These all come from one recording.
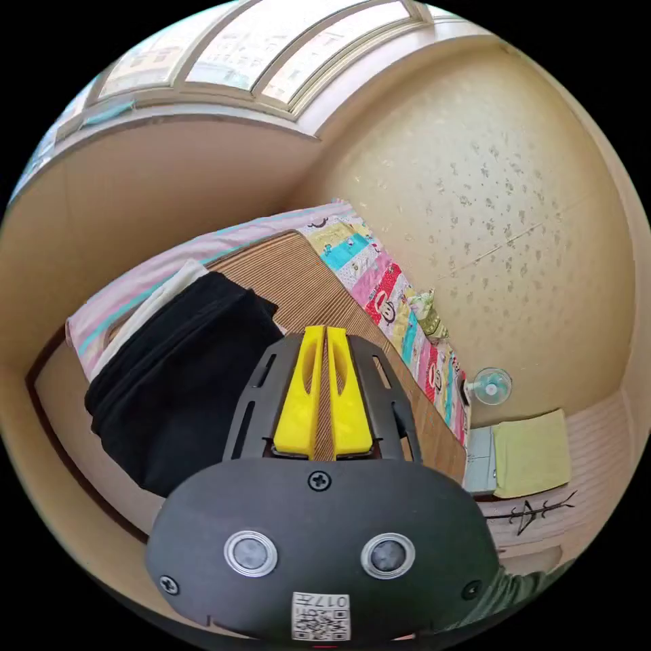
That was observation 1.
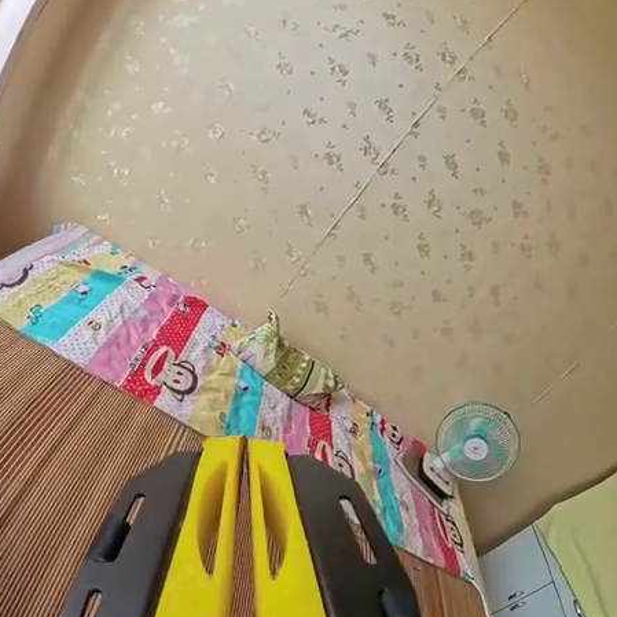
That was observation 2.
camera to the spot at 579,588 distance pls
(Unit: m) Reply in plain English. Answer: That's 2.02 m.
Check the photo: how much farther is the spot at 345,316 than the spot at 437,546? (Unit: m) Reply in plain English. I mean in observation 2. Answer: The gap is 0.62 m.
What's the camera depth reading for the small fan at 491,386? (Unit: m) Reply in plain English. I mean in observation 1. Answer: The depth is 1.75 m.
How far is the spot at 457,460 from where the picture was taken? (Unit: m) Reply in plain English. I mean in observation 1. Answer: Depth: 1.57 m.
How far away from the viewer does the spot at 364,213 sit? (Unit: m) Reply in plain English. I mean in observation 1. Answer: 1.91 m, roughly.
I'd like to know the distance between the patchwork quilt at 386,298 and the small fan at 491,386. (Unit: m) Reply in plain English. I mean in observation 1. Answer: The distance is about 1.73 m.
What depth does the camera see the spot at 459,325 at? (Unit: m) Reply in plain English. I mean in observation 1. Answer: Approximately 2.02 m.
